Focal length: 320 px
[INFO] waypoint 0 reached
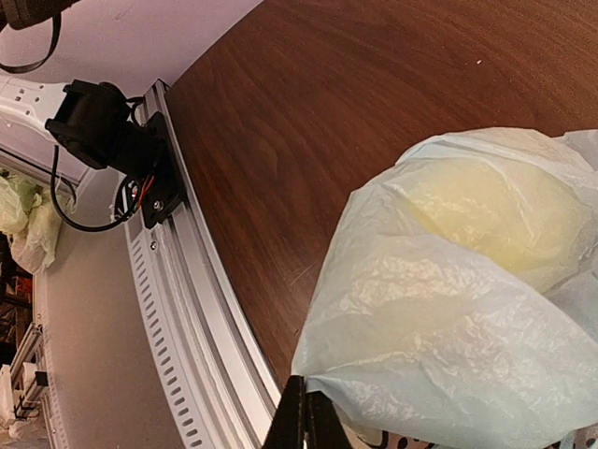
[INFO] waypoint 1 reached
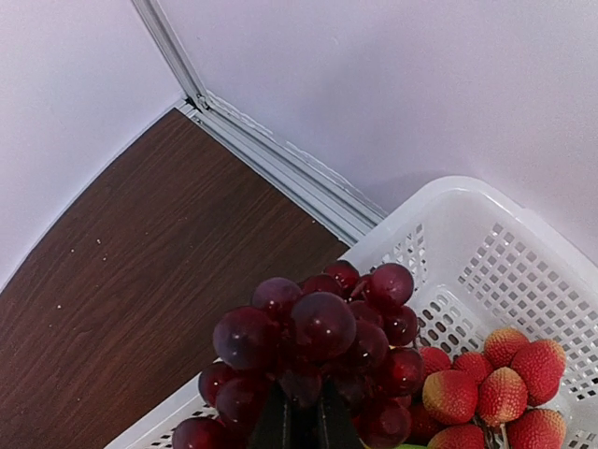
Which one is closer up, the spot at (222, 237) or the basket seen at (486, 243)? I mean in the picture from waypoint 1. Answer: The basket seen at (486, 243)
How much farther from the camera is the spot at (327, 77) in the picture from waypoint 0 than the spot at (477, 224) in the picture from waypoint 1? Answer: 3.8 inches
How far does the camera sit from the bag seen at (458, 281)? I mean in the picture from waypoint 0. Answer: About 2.8 inches
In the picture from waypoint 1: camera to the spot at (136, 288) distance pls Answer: About 12.8 inches
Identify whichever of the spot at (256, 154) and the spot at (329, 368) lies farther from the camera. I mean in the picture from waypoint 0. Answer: The spot at (256, 154)
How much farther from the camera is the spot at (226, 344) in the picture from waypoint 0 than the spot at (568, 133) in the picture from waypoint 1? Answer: 5.3 inches
